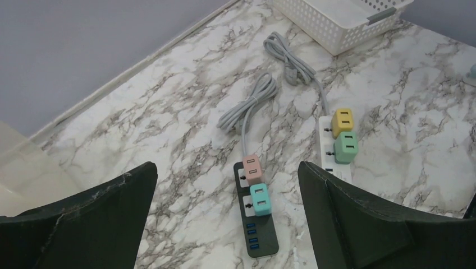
is the green plug located at (346, 144) close enough for the fingertips if they can only reach 12 cm? Answer: nope
gripper close to the black power strip located at (258, 225): should it move right or left to back off? Answer: left
If you start at the white power strip located at (339, 170) and move toward the black power strip located at (258, 225) in the picture, do you go down or up? Answer: down
Pretend the robot grabs the black power strip located at (258, 225) and brings it to the yellow plug located at (342, 120). Does the gripper carry it left or right in the frame? Answer: right
Is the white power strip located at (339, 170) to the left of the tool center point of the end effector? Answer: nope
Which way, up or down in the image, would the yellow plug located at (342, 120) have to slide to end up at the black power strip located at (258, 225)? Answer: down
Would the gripper fingertips overshoot the black power strip located at (258, 225) given a forward move of 13 cm? Answer: yep
